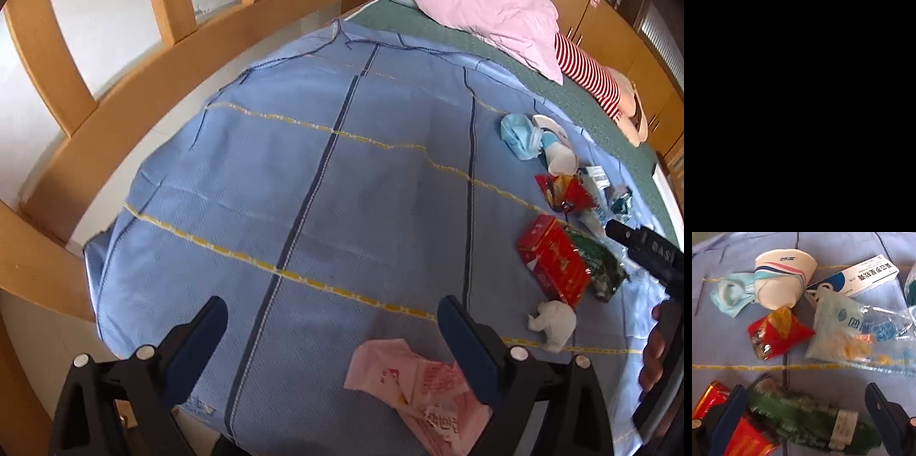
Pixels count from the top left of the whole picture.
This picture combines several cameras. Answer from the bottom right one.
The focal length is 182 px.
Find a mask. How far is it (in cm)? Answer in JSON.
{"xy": [731, 294], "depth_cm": 22.2}
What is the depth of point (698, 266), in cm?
32.5
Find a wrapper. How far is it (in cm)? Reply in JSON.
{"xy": [809, 424], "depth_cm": 13.7}
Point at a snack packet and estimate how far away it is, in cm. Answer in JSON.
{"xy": [777, 332], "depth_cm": 18.6}
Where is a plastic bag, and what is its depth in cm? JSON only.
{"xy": [856, 330], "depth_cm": 19.9}
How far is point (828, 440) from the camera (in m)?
0.130
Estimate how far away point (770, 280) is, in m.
0.207
